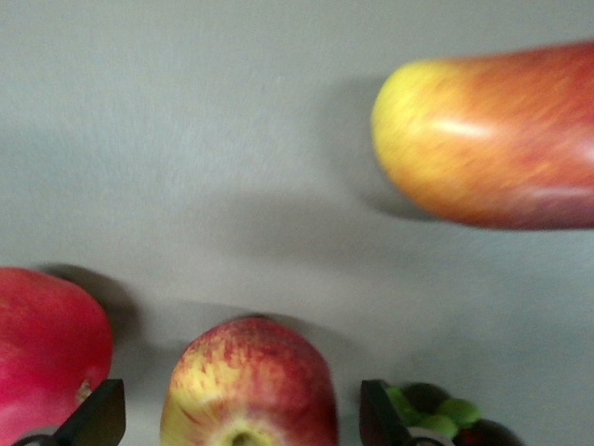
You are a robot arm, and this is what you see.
In the left-right direction, the apple located at (249, 408) is displaced from the claw by 4 mm to the right.
From the lens, the apple located at (249, 408) is about 132 mm away.
